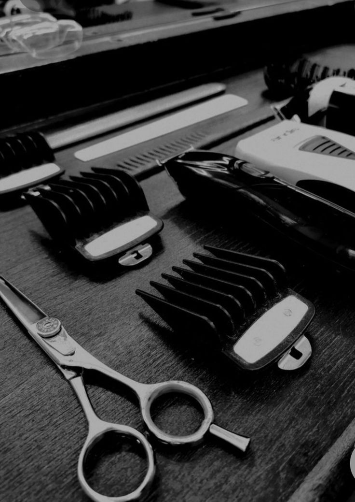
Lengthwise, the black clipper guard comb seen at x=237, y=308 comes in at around 6 cm.
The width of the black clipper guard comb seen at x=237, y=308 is 4 cm.
